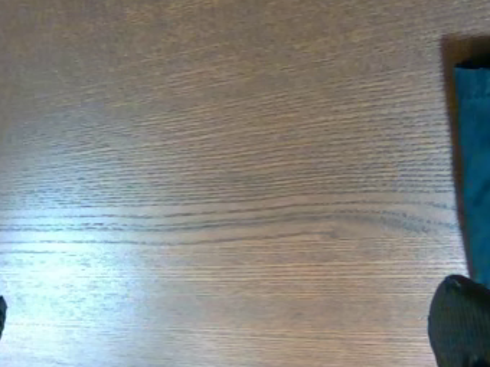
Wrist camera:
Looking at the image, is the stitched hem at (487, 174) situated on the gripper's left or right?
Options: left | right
right
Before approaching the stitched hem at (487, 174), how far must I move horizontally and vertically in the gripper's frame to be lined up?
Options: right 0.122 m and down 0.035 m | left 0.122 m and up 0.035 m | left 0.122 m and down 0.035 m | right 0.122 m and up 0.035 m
right 0.122 m and down 0.035 m
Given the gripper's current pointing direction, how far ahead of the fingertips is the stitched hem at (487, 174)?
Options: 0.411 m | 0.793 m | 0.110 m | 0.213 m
0.110 m
